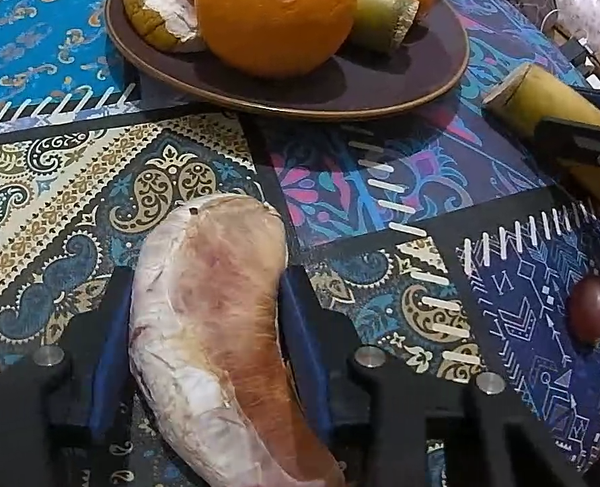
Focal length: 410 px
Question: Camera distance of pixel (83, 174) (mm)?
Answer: 138 millimeters.

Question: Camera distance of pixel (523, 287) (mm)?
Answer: 145 millimeters.

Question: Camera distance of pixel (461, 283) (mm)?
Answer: 142 millimeters.

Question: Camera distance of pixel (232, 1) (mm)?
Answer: 127 millimeters.

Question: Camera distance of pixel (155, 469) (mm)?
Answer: 97 millimeters.

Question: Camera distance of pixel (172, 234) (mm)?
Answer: 109 millimeters.

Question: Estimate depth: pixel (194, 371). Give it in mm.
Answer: 87 millimeters.

